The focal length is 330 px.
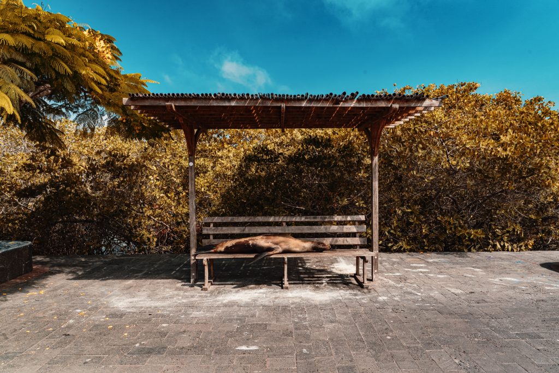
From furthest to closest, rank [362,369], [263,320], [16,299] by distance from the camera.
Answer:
[16,299] → [263,320] → [362,369]

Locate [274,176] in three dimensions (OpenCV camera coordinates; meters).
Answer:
(-0.12, -0.23, 7.62)

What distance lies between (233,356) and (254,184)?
5.00 metres

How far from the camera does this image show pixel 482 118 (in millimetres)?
7617

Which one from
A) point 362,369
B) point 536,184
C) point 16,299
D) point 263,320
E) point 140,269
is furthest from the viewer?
point 536,184

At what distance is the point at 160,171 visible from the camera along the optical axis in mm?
8062

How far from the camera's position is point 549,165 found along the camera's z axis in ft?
23.4

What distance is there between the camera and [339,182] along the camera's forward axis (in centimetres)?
759

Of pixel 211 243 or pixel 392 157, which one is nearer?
pixel 211 243

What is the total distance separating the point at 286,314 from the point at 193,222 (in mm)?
2406

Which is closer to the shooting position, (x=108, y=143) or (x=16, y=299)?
(x=16, y=299)

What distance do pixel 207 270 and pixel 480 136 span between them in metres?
6.53

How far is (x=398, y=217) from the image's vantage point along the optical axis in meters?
7.76

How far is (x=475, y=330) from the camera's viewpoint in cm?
344

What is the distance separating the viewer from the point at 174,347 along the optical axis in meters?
3.13

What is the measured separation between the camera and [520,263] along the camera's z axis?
646 cm

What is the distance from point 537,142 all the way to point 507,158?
0.78 m

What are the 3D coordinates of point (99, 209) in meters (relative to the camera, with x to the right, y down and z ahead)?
(-4.40, 0.57, 8.01)

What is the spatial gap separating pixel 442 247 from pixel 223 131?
636cm

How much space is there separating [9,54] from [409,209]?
7.45 meters

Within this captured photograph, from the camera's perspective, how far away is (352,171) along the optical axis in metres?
7.52

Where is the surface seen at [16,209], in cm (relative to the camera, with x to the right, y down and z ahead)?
(-654, 57, 816)
